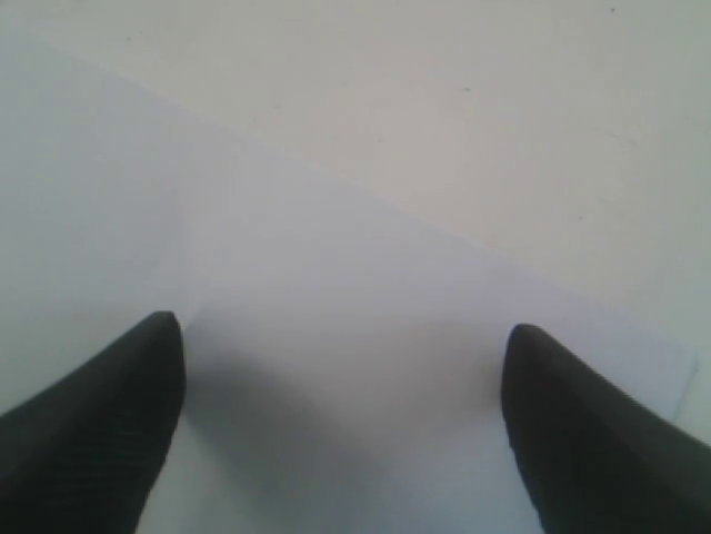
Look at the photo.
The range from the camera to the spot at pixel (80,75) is 14.3cm.
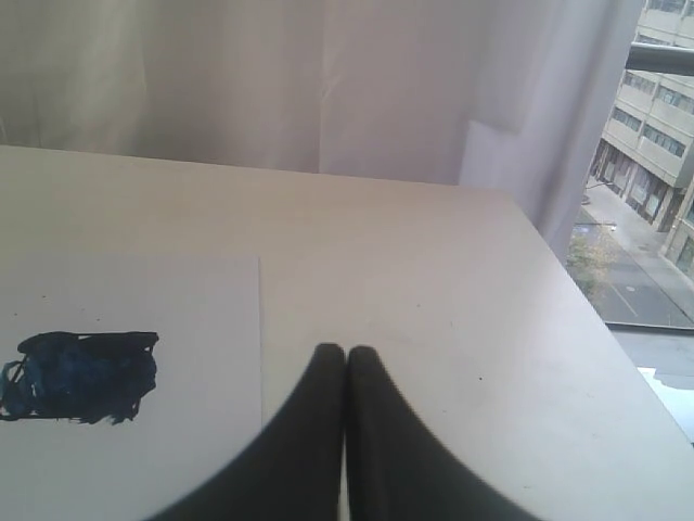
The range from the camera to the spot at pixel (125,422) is 34.7cm.
